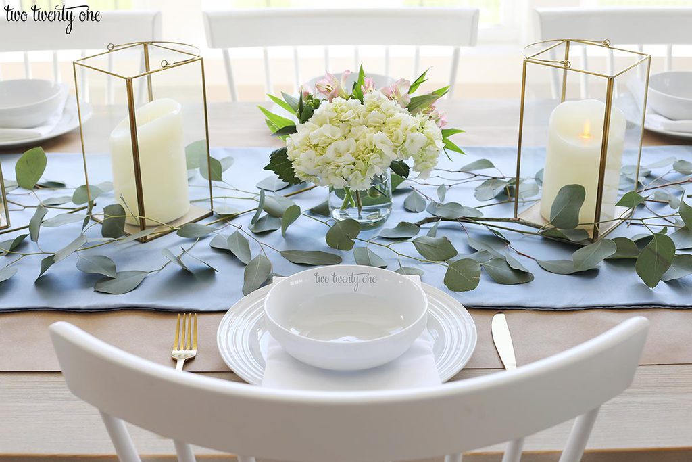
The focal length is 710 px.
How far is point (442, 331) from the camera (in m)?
0.785
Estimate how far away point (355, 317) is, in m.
0.758
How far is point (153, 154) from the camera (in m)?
1.040
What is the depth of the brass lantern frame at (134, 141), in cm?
105.9
